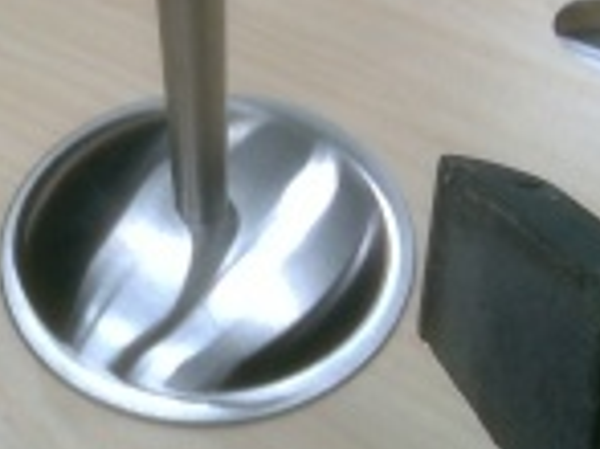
Q1. Give the depth of point 87,304 relative to the camera. I need it in mm.
A1. 298

Q2. Give the depth of point 271,316 relative to the camera. I need it in mm.
A2. 301

Q3. Give the depth of point 365,108 relative to the camera. I need it in mm.
A3. 368

Q4. Give the depth of point 442,263 relative to the camera. I need it in mm.
A4. 107

Q5. Give the depth of point 430,112 relative to the camera. I need it in mm.
A5. 369

Q6. Give the depth of point 512,259 relative to the camera. I need it in mm.
A6. 92

Q7. what depth is point 95,234 at
I need it in mm.
A7. 315

Q8. What's the 3D distance point 95,234 to point 271,316? I need it in mm.
A8. 70

